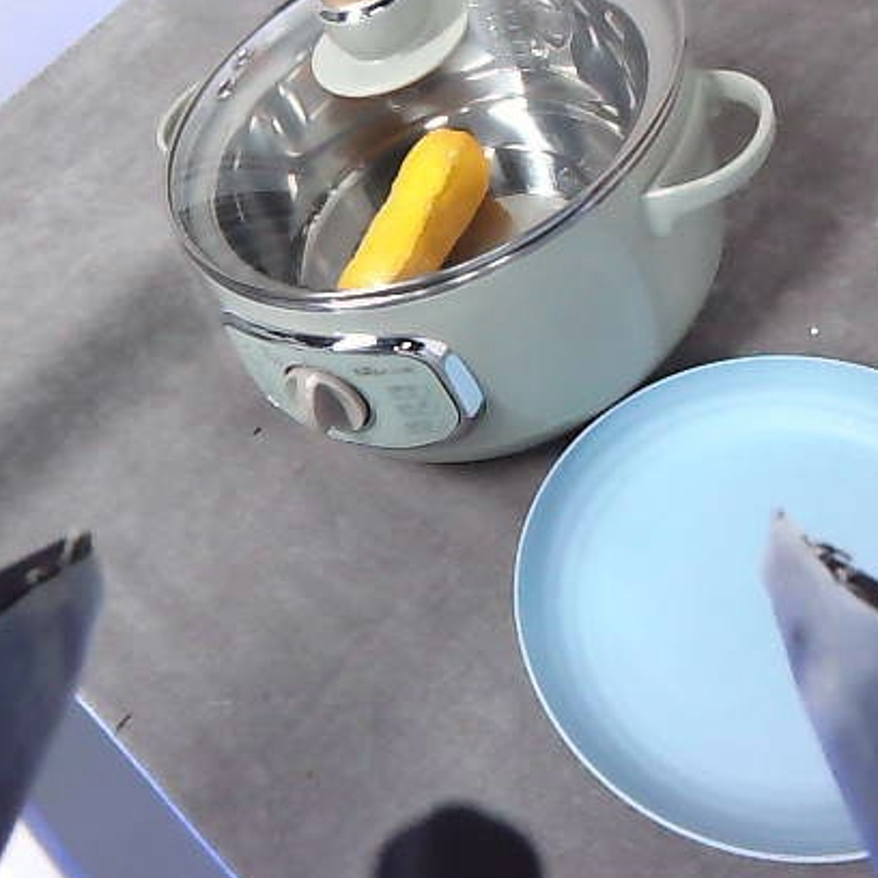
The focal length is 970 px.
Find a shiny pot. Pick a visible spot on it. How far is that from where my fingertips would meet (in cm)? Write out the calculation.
Where the fingertips would meet: pixel (443, 558), depth: about 13.4 cm
Shiny pot: pixel (528, 35), depth: about 47.1 cm
Ahead = object depth - fingertip depth = 47.1 - 13.4 = 33.7 cm
Right of the fingertips: about 4.1 cm
Down from the fingertips: about -18.9 cm
Straight-line distance = sqrt(ahead^2 + right^2 + down^2) = sqrt(33.7^2 + 4.1^2 + (-18.9)^2) = 38.9 cm
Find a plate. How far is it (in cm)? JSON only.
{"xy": [653, 653], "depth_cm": 38.6}
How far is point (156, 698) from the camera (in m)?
0.449
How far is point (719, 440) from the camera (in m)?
0.427
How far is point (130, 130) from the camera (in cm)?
74.7
